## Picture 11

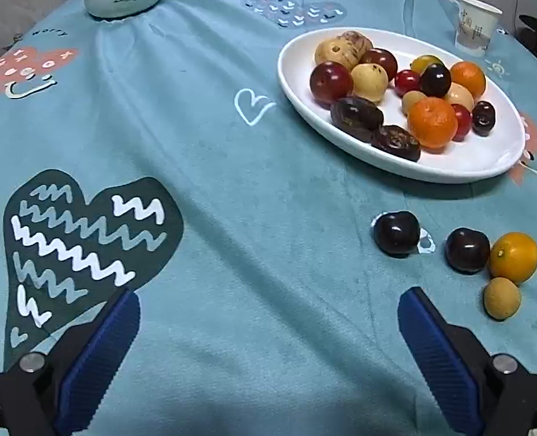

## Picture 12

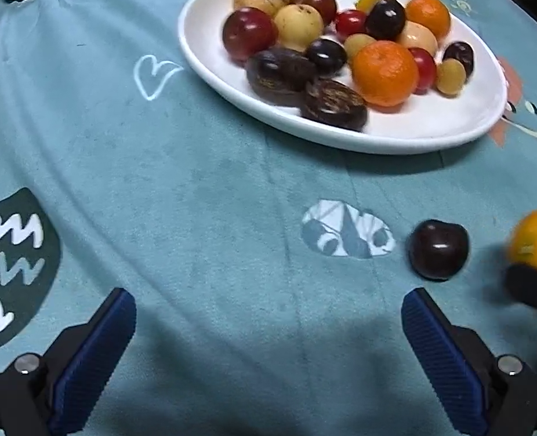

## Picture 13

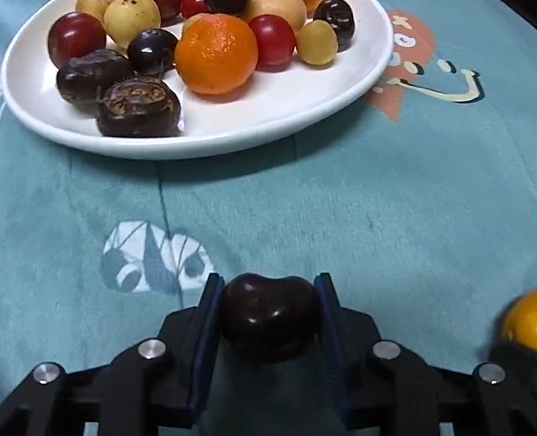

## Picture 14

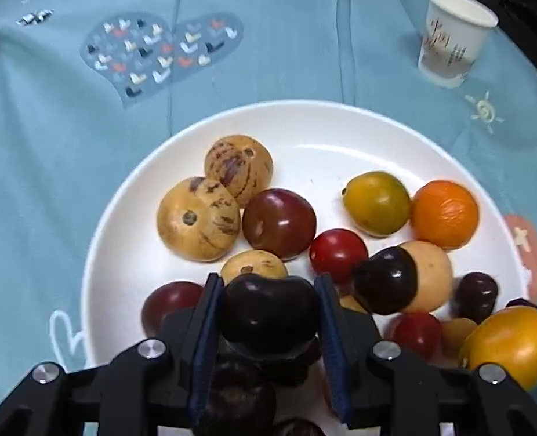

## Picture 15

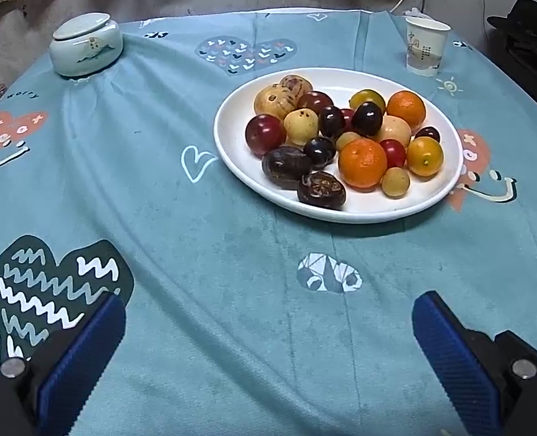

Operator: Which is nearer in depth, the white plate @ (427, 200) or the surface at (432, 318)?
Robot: surface at (432, 318)
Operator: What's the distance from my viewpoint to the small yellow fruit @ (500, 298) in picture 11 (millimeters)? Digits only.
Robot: 185
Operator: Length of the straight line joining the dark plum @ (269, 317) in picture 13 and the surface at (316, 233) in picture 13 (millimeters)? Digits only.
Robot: 55
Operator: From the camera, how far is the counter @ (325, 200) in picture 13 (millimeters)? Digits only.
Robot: 157
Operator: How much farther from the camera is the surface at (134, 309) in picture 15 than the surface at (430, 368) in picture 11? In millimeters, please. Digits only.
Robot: 159
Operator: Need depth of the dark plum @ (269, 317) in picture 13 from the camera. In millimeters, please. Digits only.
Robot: 103
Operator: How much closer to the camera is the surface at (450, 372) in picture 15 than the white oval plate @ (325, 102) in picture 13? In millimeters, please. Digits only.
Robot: 58
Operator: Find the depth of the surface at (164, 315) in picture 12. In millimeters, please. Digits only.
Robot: 151
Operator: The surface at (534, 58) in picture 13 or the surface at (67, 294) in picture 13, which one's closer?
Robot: surface at (67, 294) in picture 13
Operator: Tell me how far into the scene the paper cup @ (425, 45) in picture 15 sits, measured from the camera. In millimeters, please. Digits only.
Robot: 452
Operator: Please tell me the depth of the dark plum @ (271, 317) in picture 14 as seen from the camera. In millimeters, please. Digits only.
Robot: 103
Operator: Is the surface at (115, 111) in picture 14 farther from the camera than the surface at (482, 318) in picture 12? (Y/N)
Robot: Y.
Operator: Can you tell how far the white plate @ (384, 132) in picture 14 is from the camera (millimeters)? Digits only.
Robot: 236
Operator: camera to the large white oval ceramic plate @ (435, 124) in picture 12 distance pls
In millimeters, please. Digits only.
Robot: 218
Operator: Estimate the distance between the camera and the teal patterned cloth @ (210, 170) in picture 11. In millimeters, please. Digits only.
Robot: 262
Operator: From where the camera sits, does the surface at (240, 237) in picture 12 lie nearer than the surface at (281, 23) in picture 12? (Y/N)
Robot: Y.
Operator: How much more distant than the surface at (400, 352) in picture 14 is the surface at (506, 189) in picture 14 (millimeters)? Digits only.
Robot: 171
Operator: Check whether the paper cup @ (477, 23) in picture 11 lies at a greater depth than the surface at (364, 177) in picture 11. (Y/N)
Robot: Y.
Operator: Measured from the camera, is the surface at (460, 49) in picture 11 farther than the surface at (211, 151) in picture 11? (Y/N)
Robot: Y.
